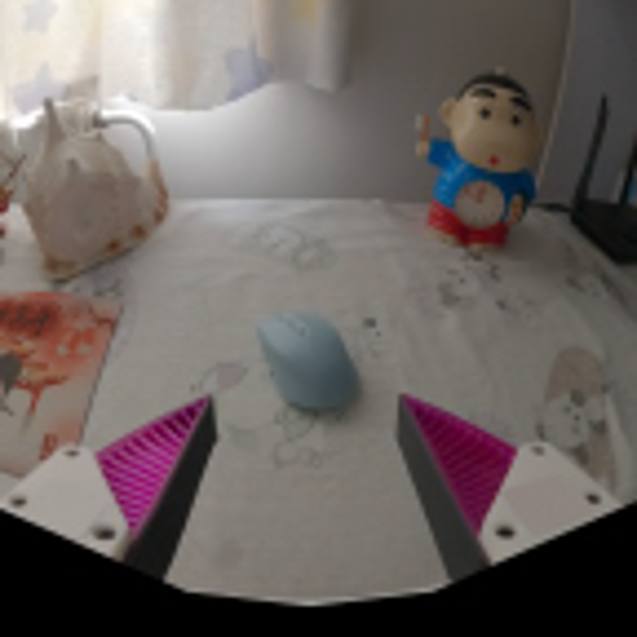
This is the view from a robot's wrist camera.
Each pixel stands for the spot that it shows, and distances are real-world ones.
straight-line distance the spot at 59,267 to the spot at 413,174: 26 inches
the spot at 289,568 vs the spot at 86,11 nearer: The spot at 289,568
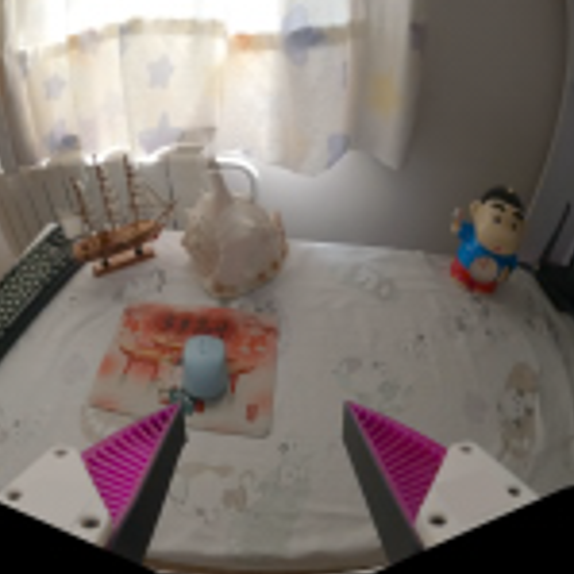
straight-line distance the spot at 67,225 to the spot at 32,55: 22 inches
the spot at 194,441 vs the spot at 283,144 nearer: The spot at 194,441
